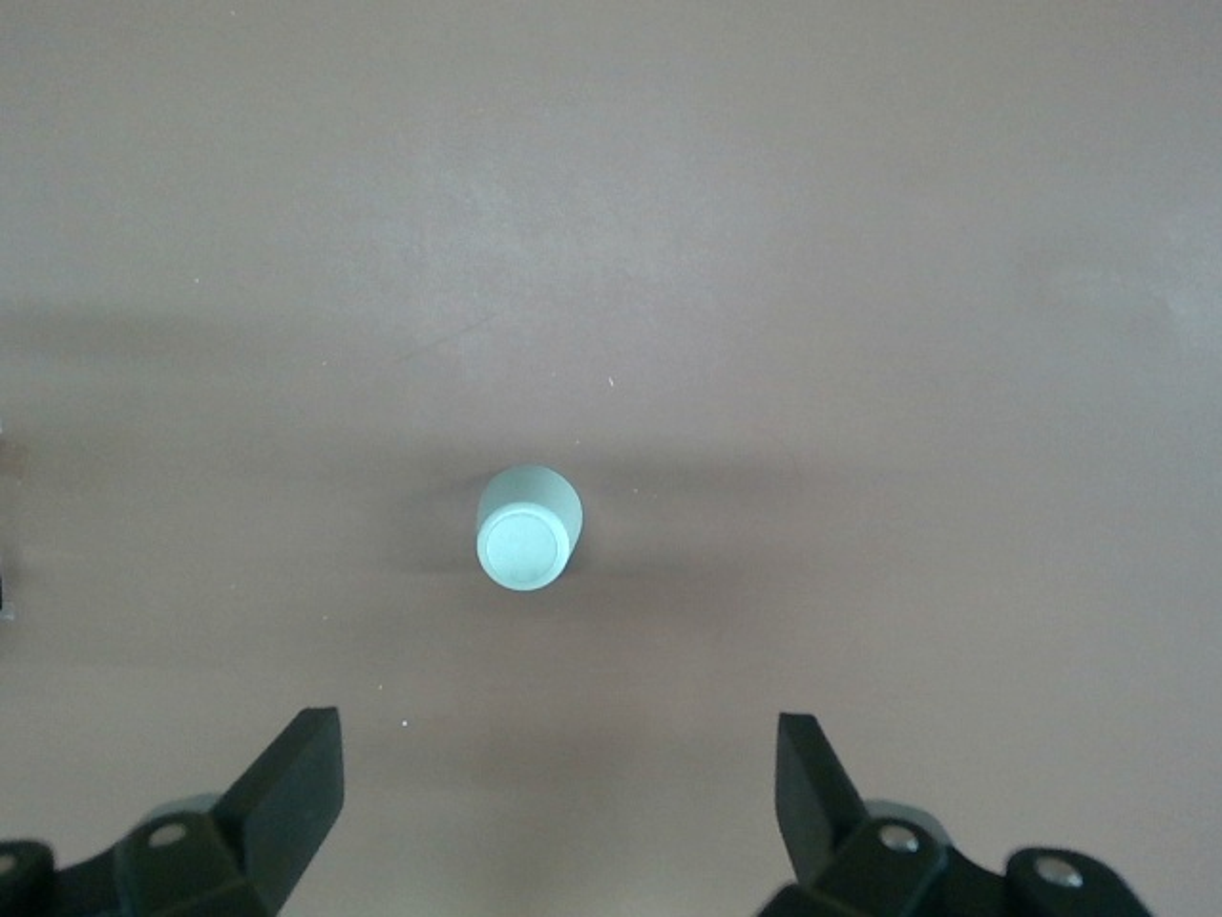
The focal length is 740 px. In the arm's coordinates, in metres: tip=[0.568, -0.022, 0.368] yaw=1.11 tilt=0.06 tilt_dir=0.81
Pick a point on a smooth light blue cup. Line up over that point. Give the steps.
Smooth light blue cup: at (527, 505)
Going straight down, the gripper lands at: (567, 478)
Offset right in the picture ≈ -0.024 m
Offset up in the picture ≈ -0.004 m
Picture right, in the arm's axes = (cos(yaw), sin(yaw)) = (cos(1.11), sin(1.11)) = (0.445, 0.896)
Picture up, in the arm's axes = (-sin(yaw), cos(yaw)) = (-0.896, 0.445)
Move = offset right · picture right + offset up · picture up = -0.024 · (0.445, 0.896) + (-0.004) · (-0.896, 0.445) = (-0.007, -0.023) m
New position = tip + move = (0.568, -0.022) + (-0.007, -0.023) = (0.561, -0.045) m
Distance to move = √((-0.007)² + (-0.023)²) = 0.024 m
Lined up already (within 0.02 m)? 0.024 ≥ 0.02, so no
